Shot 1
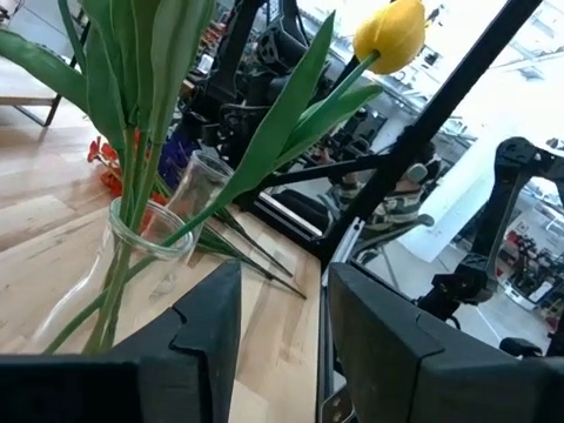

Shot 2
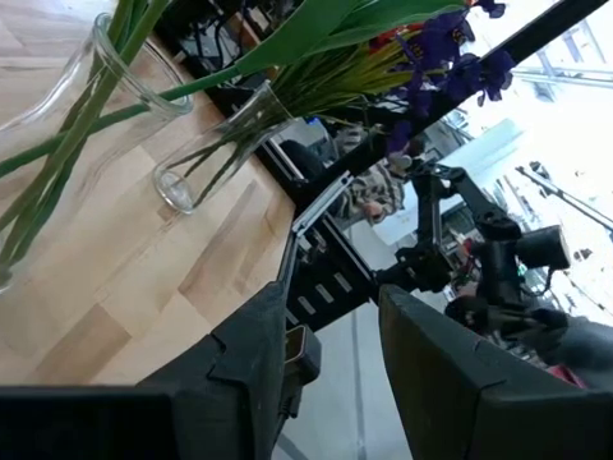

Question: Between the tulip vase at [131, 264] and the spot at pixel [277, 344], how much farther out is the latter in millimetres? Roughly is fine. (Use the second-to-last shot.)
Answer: 249 millimetres

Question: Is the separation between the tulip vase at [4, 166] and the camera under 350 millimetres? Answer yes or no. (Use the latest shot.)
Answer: yes

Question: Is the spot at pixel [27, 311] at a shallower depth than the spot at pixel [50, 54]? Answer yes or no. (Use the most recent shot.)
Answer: yes

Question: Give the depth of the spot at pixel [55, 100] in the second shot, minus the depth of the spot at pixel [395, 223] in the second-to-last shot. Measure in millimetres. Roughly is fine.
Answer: -1785 millimetres

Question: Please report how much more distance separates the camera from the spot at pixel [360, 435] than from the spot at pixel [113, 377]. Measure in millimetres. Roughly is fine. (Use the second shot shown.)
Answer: 2072 millimetres

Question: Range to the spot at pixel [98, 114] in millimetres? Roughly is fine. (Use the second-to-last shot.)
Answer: 183 millimetres

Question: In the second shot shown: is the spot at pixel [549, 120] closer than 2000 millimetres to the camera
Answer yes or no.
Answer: no

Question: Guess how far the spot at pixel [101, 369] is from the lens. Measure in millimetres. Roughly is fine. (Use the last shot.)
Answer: 232 millimetres

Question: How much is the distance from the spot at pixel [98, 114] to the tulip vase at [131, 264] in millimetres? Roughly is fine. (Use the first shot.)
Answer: 77 millimetres

